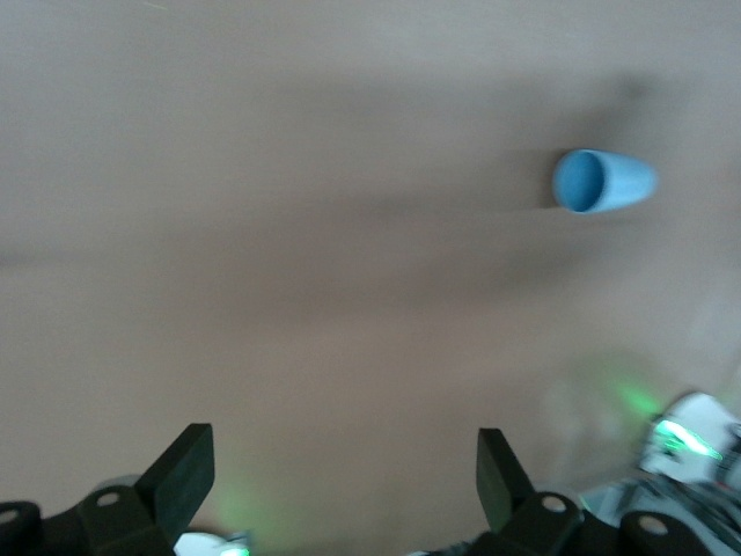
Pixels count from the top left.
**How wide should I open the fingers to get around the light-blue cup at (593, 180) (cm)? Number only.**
6.9

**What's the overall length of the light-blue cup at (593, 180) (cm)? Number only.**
14.4

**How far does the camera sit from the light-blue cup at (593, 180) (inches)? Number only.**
22.3

